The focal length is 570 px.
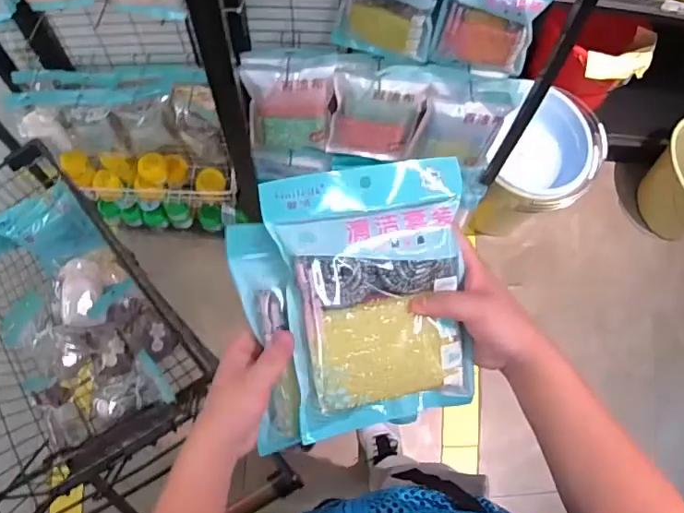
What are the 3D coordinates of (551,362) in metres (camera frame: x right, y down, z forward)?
(0.169, 0.088, 0.430)

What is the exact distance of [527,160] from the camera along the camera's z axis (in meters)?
1.43

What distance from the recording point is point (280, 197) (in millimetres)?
423

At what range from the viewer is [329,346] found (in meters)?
0.44

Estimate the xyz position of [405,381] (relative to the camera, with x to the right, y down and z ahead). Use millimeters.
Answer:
(52, 102, 452)

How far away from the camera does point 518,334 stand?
433mm

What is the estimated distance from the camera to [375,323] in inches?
17.29

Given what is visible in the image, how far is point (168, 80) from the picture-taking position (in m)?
0.96

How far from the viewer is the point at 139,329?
1.04 meters

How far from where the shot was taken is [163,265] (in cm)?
158.7

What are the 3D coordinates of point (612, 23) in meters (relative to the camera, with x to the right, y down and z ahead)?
(0.781, -0.627, 1.367)

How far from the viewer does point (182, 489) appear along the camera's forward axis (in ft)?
1.38

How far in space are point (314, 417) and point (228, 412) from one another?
70 mm
